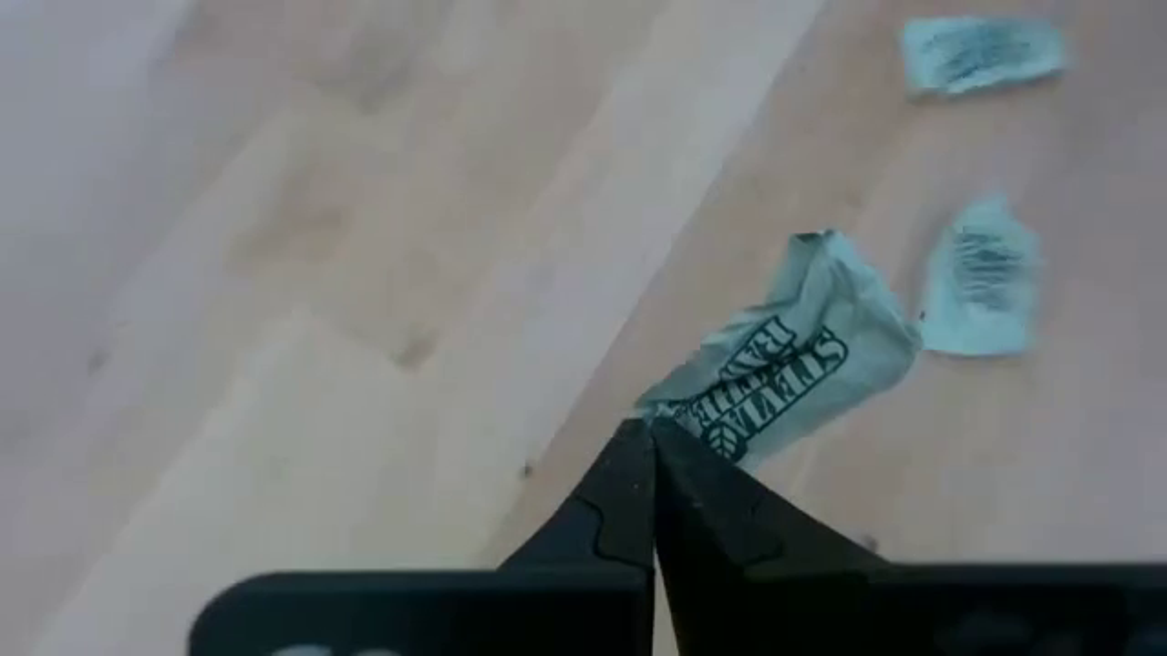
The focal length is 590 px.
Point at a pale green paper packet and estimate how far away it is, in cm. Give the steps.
Pixel: (970, 53)
Edges: (903, 55), (1063, 55)
Size in the image = 1063 - 903 = 160 px
Physical size ≈ 6.1 cm
Depth = focal length * physical size / size in the image = 590 * 6.1 / 160 = 22.5 cm
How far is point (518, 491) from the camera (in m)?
0.177
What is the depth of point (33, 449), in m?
0.176
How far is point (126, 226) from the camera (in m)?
0.192
